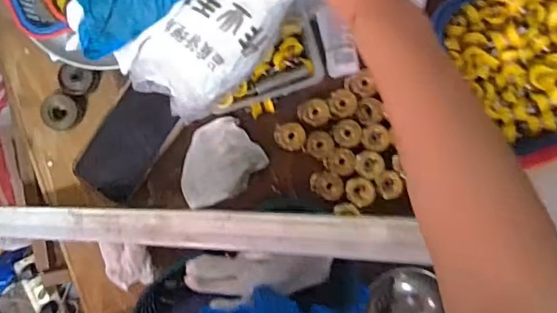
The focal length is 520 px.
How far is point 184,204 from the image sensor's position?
0.597 metres

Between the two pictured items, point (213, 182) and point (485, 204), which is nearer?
point (485, 204)

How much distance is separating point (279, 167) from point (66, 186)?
0.250m

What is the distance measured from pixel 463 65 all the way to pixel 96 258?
455mm

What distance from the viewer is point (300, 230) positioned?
1.508 ft

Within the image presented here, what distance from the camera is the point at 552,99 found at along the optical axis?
1.767 feet

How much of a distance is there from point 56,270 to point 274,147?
312mm

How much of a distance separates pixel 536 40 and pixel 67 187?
54.5 centimetres

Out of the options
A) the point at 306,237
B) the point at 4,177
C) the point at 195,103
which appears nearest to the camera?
the point at 306,237

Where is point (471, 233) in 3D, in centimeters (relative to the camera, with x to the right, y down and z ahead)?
(10.8, 4.3, 29.8)

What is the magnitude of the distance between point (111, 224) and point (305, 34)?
0.290 meters

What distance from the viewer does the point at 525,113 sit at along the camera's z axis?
54.8cm

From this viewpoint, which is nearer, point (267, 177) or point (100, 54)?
point (100, 54)

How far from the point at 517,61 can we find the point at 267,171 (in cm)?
29.7

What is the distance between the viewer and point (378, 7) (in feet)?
1.164

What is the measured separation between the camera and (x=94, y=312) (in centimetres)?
61.0

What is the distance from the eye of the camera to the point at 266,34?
51.7 cm

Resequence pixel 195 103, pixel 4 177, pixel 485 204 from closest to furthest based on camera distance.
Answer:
pixel 485 204, pixel 195 103, pixel 4 177

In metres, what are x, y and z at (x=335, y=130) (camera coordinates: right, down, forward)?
(0.065, -0.031, 0.603)

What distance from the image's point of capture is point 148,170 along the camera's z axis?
59.2 cm

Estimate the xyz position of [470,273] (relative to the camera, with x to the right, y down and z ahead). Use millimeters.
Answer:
(106, 65, 297)

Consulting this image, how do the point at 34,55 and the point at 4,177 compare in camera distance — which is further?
the point at 4,177

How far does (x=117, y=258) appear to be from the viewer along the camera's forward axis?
0.586 meters
